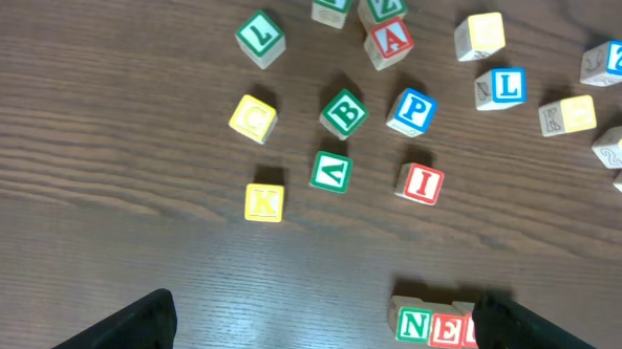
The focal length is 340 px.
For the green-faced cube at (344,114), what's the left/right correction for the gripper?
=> Right 0.7 inches.
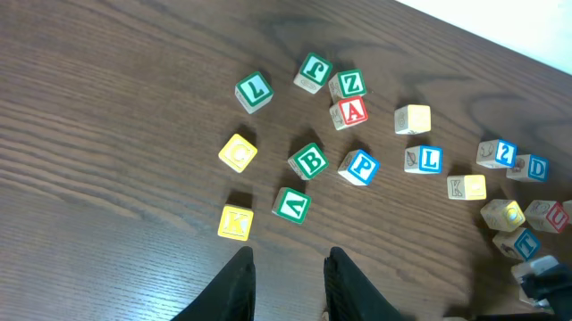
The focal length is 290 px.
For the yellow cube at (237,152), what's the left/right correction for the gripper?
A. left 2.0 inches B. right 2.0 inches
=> A. left 2.0 inches
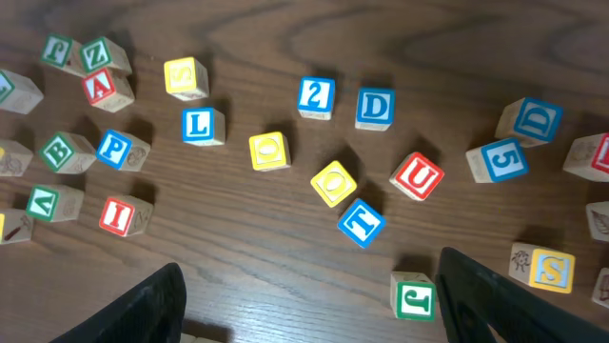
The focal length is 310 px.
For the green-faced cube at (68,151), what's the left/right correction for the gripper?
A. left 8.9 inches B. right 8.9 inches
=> A. left 8.9 inches
